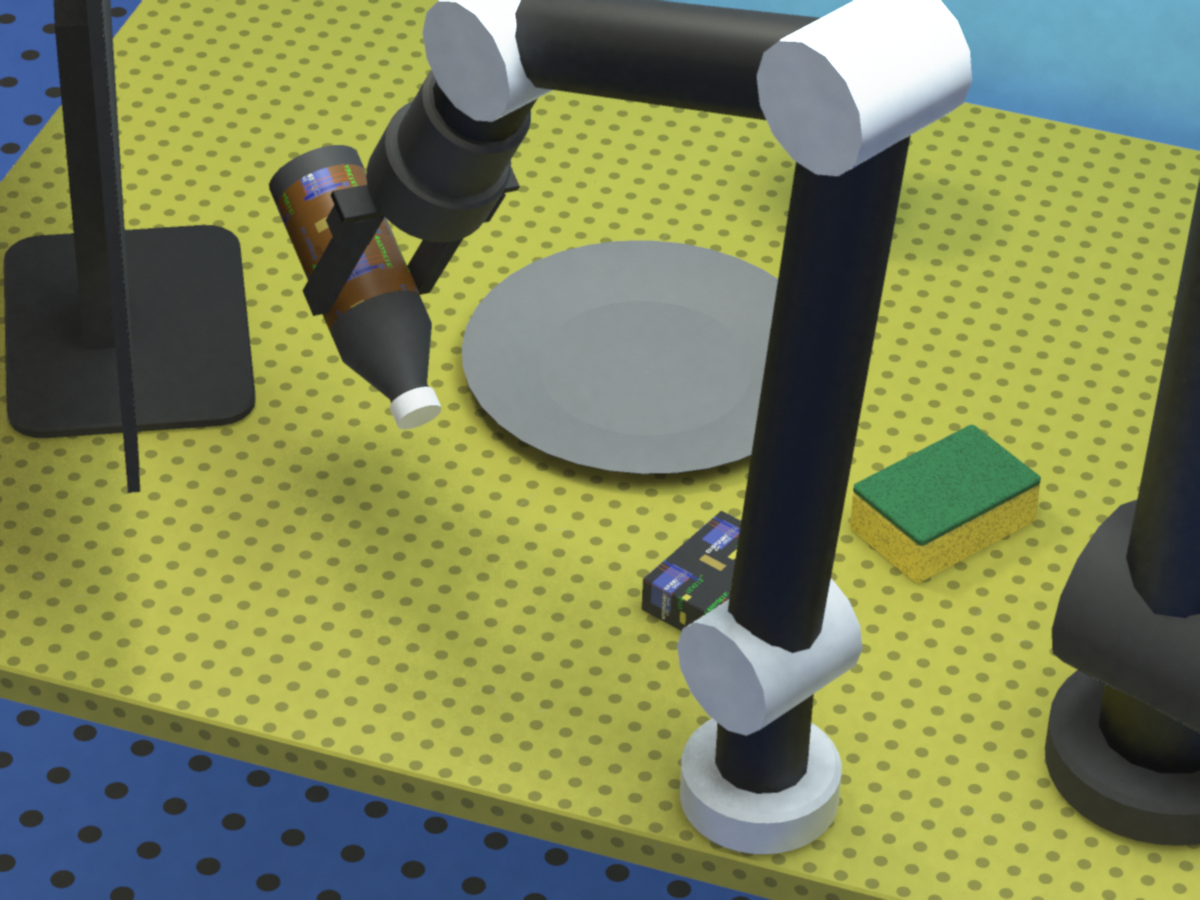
the depth at the bottle at pixel x=374, y=292, in feet? Leave out the unit.
7.5
how much deeper in the frame is the monitor at pixel x=164, y=284 than the spot at x=694, y=640
[feet] Leave out the unit.
1.5
Estimate the distance that separates the monitor at pixel x=164, y=284 and the bottle at pixel x=374, y=292. [feet] Leave out the unit.
1.2
is the spot at x=753, y=524 nearer to camera compared to the plate at pixel x=626, y=355
Yep.
How far away does the sponge at pixel x=944, y=503 sit from the point where this was shot, in feet? Leave out the unit.
7.9
Which object, the spot at x=1081, y=636 or the spot at x=474, y=372, has more distance to the camera?
spot at x=474, y=372
As seen in the photo, which lies farther from the camera: the spot at x=480, y=381 or the spot at x=487, y=81?
spot at x=480, y=381
